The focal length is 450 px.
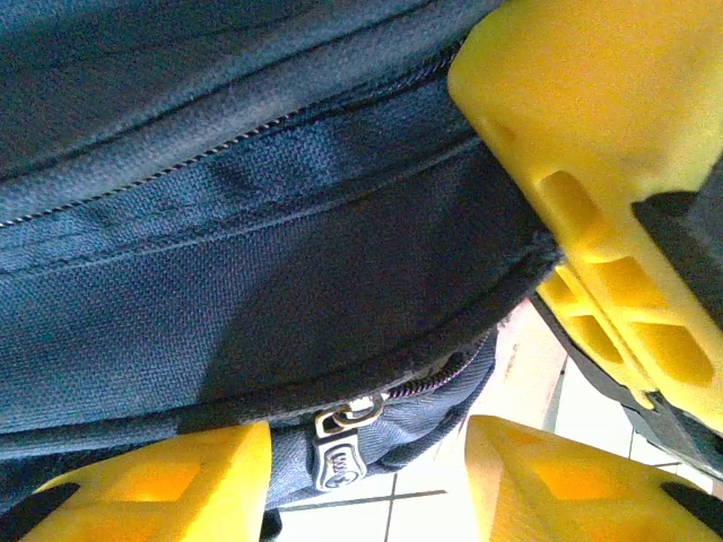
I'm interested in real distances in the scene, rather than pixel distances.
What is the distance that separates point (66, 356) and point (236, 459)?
0.037m

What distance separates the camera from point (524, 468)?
69 millimetres

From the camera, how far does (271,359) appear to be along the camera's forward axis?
0.273 feet

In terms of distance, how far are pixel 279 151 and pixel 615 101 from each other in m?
0.048

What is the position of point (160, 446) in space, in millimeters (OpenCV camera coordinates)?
(-33, 29, 74)

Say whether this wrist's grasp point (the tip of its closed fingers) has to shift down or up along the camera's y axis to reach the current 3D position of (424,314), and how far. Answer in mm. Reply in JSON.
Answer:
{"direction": "up", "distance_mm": 27}

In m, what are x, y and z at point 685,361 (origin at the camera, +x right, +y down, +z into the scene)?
(0.046, 0.012, 0.062)

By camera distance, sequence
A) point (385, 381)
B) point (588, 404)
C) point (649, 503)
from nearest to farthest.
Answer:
point (649, 503) < point (385, 381) < point (588, 404)

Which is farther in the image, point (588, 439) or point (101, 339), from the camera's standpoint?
point (588, 439)

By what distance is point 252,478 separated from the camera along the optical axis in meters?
0.073

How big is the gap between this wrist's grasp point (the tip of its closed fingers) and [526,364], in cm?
29.1

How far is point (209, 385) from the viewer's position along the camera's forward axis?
0.272 ft

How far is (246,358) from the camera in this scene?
3.25 inches

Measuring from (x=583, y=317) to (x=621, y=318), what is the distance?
0.019 m

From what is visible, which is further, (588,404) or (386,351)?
(588,404)

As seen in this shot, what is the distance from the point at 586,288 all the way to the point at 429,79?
43mm

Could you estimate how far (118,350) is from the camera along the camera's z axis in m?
0.080

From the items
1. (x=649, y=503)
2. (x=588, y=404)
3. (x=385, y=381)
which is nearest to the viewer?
(x=649, y=503)

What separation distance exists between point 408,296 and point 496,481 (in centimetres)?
3.4

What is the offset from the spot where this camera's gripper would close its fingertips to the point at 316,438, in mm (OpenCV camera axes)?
(-11, 2, 5)

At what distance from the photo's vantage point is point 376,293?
0.082 meters

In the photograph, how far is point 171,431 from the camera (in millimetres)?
82

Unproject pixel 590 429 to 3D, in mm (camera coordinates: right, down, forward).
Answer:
(226, 152, 433)

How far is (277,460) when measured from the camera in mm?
98

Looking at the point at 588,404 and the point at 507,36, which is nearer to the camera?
the point at 507,36

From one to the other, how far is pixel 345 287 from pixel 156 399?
0.041 meters

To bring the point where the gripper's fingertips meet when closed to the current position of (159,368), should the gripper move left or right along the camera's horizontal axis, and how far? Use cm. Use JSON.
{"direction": "left", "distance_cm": 3.8}
